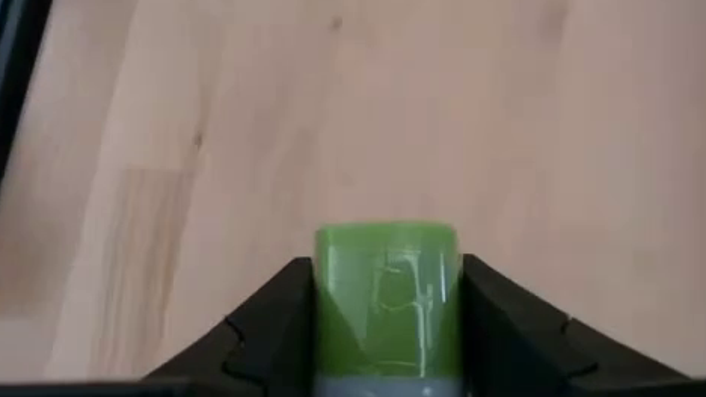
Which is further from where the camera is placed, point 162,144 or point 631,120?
point 162,144

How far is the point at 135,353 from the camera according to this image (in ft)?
0.617

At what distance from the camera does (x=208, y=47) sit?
0.687ft

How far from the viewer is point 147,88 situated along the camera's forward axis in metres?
0.210

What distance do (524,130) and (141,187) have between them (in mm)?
155

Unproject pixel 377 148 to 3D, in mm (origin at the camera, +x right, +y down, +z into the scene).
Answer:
(9, -19, 190)

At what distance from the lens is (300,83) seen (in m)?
0.200

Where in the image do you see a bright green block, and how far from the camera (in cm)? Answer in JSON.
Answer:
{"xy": [388, 302], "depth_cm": 8.4}

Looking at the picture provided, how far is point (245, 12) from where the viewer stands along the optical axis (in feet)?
0.690

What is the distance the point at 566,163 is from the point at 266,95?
0.392 feet

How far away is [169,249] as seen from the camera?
0.194 m

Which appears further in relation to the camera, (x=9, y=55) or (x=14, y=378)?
(x=9, y=55)

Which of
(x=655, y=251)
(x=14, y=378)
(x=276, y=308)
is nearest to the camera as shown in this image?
(x=276, y=308)

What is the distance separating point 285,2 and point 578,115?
0.127 metres

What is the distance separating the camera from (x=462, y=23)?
0.642 feet

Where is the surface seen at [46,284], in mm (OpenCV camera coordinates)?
(-128, 36, 199)

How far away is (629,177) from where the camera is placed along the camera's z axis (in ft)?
0.577
